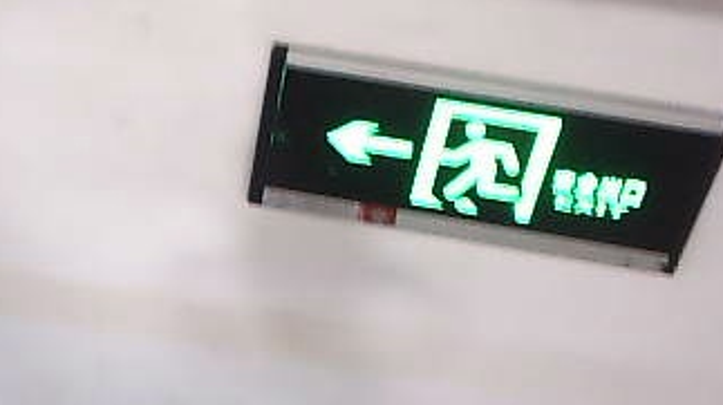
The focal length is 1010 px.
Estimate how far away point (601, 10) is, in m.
0.769
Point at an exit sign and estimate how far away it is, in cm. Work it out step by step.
Position in the image: (549, 168)
Edge pixels: (260, 120), (704, 194)
Apparent span = sqrt((704 - 260)**2 + (194 - 120)**2) = 450 px
Real span ~ 36.8 cm
Depth = focal length * real span / apparent span = 1010 * 36.8 / 450 = 82.6 cm
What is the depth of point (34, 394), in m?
1.079
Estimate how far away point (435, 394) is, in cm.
99.9
